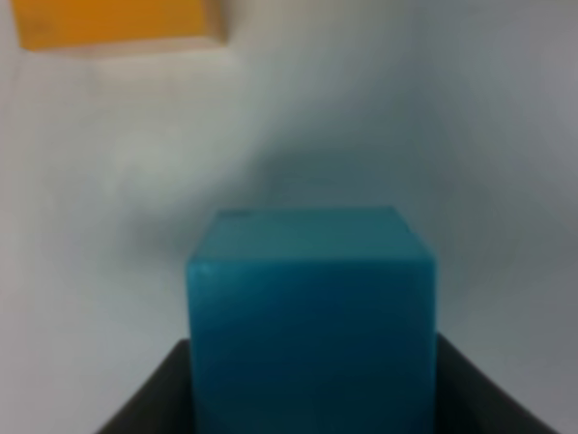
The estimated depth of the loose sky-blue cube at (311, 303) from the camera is 10.2 cm.
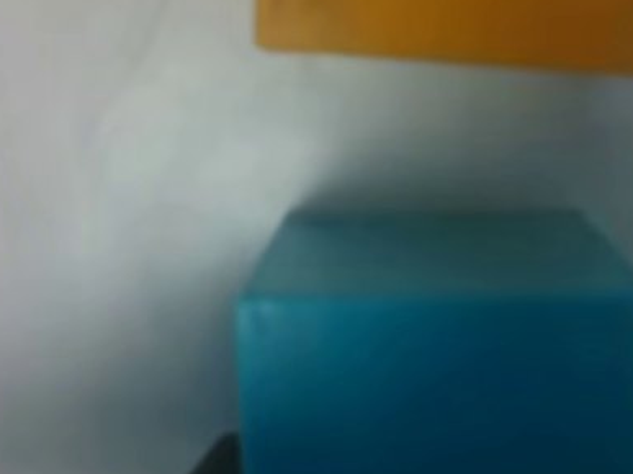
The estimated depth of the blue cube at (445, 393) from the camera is 9.4 cm.
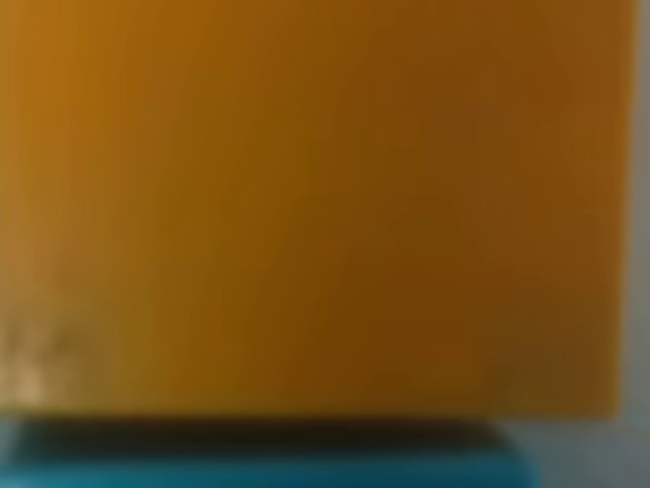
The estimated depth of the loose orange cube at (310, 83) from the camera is 9.4 cm.
